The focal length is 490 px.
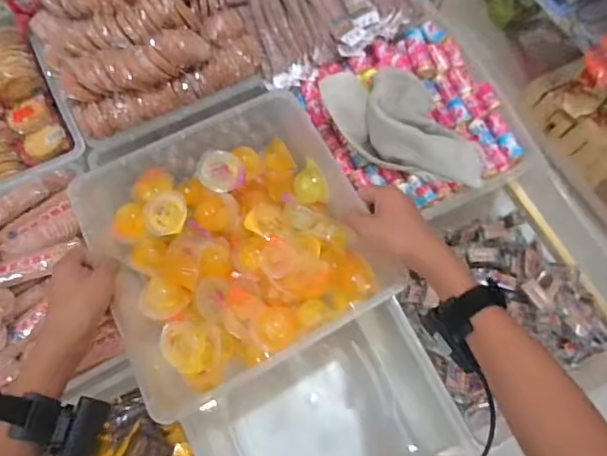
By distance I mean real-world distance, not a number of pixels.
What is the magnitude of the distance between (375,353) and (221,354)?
0.294 meters

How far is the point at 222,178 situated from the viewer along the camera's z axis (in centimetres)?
60.9

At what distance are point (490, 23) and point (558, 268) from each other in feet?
3.557

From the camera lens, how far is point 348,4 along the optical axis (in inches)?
28.45

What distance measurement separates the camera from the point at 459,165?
664 millimetres

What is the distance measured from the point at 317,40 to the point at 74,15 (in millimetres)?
352

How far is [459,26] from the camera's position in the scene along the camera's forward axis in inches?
60.27

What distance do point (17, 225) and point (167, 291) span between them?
23.5 centimetres

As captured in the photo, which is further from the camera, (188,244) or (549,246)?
(549,246)

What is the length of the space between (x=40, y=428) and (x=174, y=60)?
0.489 metres

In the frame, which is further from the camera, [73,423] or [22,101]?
[22,101]

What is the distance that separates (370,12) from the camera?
28.31 inches

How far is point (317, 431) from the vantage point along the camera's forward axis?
72.2 cm

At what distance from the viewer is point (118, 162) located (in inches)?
22.68

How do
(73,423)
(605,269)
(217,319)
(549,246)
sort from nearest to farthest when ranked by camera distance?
(73,423) → (217,319) → (549,246) → (605,269)

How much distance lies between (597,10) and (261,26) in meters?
0.927

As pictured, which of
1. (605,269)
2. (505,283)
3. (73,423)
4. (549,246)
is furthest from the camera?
(605,269)

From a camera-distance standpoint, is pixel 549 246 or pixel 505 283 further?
pixel 549 246

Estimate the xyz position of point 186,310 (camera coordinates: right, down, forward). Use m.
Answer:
(-0.140, 0.099, 0.581)

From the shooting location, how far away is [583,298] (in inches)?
27.70

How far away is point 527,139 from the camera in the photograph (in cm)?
150.4

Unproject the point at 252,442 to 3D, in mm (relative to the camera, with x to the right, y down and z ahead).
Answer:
(-74, 311, 705)

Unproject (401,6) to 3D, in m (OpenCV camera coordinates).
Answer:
(0.144, -0.326, 0.723)
